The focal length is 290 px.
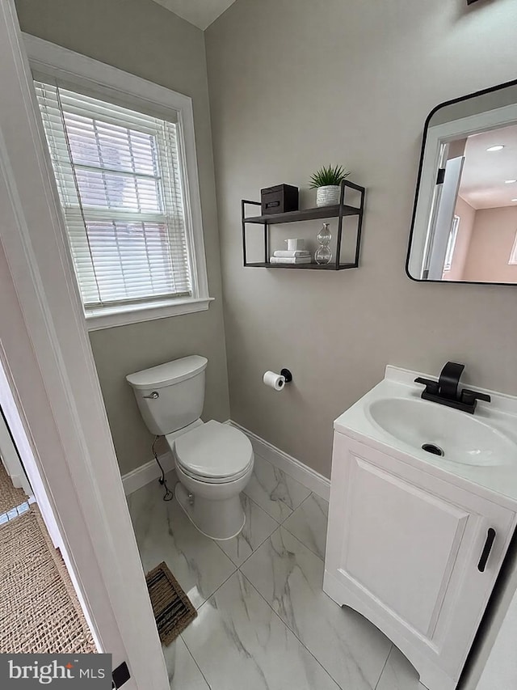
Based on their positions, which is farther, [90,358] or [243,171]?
[243,171]

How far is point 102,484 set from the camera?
0.70 m

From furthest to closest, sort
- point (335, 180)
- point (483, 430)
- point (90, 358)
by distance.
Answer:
point (335, 180)
point (483, 430)
point (90, 358)

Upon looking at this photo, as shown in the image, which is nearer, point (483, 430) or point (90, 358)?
point (90, 358)

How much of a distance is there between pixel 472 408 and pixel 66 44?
220 centimetres

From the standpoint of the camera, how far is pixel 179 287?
1.87m

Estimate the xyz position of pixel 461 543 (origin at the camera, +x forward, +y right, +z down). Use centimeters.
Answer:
(81, 57, 55)

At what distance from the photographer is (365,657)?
1.09m

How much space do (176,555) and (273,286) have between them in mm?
1491

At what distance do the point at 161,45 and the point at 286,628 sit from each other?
2740 mm

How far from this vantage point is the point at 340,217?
115 cm

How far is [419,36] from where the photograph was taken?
99cm

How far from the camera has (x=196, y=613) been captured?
122 centimetres

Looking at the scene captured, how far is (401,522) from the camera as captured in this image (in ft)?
3.05

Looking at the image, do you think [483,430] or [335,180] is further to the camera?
[335,180]

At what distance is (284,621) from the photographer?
1194 millimetres

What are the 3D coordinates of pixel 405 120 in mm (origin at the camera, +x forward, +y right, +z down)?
(1079, 541, -826)

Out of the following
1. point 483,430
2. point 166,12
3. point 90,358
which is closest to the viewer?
point 90,358

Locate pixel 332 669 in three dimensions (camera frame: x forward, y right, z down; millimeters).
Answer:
(1057, 267, 1171)

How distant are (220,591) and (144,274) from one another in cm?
164

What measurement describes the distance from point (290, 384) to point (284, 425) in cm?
31

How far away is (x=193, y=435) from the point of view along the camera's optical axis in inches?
64.3

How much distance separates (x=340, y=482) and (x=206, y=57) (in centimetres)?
229
